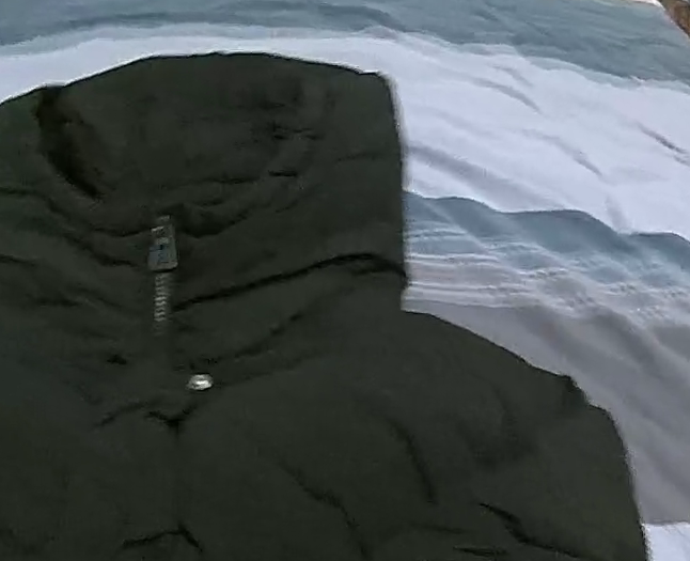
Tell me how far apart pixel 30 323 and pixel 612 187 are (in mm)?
475

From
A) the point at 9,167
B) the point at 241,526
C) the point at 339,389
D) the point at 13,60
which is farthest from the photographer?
the point at 13,60

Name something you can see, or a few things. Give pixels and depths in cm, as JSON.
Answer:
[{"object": "striped bed", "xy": [667, 174], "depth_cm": 58.6}, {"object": "black padded jacket", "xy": [186, 485], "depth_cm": 29.0}]

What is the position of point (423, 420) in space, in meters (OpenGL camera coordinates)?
(0.038, -0.065, -0.310)

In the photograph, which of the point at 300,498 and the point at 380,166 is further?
the point at 380,166

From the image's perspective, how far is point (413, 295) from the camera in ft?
1.398

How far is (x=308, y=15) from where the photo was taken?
725 millimetres

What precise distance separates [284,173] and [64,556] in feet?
0.769

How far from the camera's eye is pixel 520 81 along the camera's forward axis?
2.173ft

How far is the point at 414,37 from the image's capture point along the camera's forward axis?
706 millimetres

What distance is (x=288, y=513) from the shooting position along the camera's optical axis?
0.286 meters

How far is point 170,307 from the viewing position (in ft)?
1.165

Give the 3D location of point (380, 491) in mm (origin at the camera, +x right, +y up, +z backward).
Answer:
(18, -95, -293)

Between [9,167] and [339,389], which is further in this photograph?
[9,167]

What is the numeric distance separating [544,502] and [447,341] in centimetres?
10.9

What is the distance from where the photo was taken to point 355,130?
15.52 inches

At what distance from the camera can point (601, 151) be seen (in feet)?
1.939

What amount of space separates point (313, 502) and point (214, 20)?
589 mm
